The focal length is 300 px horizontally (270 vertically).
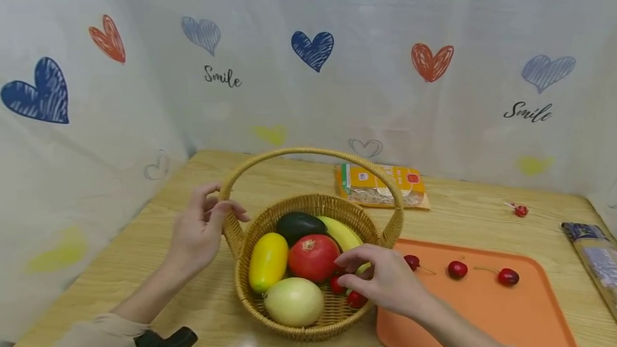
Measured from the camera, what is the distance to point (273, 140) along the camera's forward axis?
75.2 cm

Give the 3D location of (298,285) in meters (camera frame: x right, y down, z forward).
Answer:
(-0.014, 0.173, 0.414)

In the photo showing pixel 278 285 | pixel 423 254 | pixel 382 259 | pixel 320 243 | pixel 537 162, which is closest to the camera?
pixel 382 259

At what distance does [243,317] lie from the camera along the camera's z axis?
46.5cm

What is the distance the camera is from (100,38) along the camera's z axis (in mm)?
535

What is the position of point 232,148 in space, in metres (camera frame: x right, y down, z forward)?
(-0.191, -0.069, 0.803)

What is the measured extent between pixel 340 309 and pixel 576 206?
64.2 centimetres

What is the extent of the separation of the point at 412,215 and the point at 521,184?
12.23 inches

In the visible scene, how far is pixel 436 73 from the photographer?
52.1 centimetres

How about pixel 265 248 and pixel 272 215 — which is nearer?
pixel 265 248

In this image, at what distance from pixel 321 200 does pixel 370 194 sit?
0.437ft

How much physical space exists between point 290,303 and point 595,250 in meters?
0.590

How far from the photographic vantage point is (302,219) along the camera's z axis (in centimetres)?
52.8

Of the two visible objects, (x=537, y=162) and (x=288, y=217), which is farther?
(x=537, y=162)

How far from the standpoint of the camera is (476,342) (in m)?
0.278

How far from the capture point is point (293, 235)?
1.727ft

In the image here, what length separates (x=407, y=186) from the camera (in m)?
0.644

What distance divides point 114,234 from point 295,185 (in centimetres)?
35.1

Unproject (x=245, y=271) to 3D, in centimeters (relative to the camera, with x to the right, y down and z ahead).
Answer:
(-9.4, 16.7, 46.6)

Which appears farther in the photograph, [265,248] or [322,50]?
[322,50]

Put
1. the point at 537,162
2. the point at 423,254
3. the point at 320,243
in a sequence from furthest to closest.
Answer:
the point at 537,162, the point at 423,254, the point at 320,243

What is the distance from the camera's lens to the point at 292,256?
472 millimetres

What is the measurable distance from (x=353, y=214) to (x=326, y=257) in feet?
0.408
